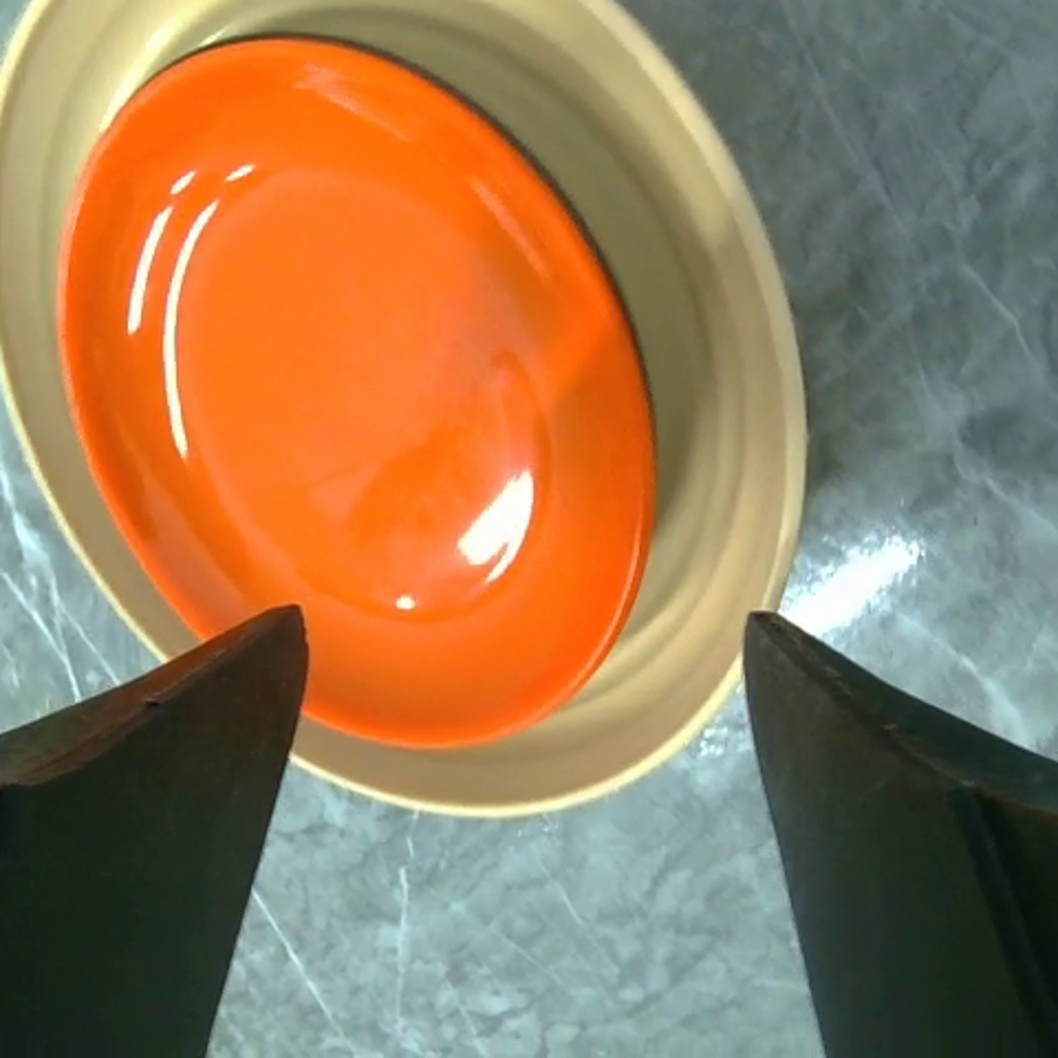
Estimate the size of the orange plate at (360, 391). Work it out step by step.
Physical size ≈ 14.2 cm
Opposite edges: (176, 64), (539, 718)
Size in the image = sqrt((539 - 176)^2 + (718 - 64)^2) = 748 px
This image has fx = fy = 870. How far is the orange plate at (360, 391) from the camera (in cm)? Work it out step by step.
Depth = focal length * physical size / size in the image = 870 * 14.2 / 748 = 16.5 cm
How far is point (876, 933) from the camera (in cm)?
9.0
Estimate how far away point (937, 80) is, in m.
0.14
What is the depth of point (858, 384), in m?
0.16
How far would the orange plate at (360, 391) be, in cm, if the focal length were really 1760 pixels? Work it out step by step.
Depth = focal length * physical size / size in the image = 1760 * 14.2 / 748 = 33.4 cm
